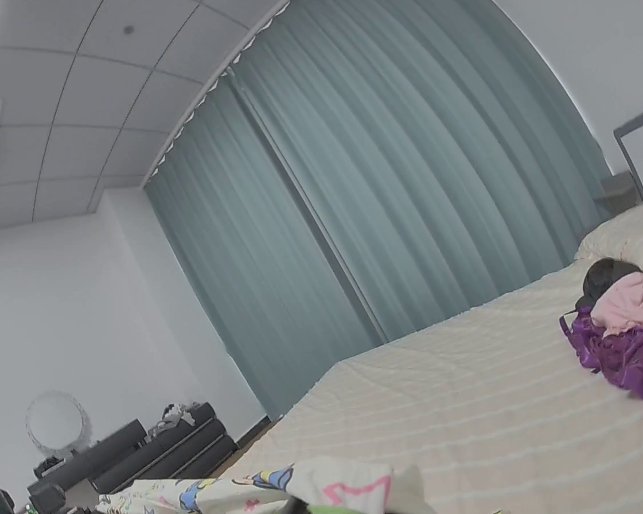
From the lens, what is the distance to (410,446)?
578mm

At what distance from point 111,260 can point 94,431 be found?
1.720 meters

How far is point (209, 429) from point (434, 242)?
234.2 cm

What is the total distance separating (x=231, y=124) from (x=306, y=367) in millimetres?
2101

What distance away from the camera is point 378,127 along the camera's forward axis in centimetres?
183.0

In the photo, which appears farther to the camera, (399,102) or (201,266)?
(201,266)

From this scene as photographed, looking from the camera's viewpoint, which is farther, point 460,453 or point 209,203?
point 209,203

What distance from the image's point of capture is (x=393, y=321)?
193.2 centimetres

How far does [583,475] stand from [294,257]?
208.5 cm

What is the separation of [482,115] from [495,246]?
761mm

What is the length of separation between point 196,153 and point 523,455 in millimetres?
2978

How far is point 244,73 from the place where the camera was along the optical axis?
2256 millimetres

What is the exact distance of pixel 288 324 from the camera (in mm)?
2345

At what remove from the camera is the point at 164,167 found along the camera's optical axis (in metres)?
2.874

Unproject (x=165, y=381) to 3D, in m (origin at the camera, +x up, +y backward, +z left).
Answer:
(-1.156, -2.515, 1.541)

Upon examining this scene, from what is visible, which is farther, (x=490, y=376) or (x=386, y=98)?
(x=386, y=98)

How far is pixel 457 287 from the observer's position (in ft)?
5.618

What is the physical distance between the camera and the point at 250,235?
2.409 m

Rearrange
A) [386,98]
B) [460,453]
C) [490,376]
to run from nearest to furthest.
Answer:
[460,453]
[490,376]
[386,98]

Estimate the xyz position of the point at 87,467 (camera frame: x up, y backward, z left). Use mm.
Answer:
(-1349, -1381, 1661)

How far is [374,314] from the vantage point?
1.991 m

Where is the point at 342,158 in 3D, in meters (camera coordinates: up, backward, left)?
(0.654, -1.967, -0.133)

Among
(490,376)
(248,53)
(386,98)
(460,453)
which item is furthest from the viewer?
(248,53)
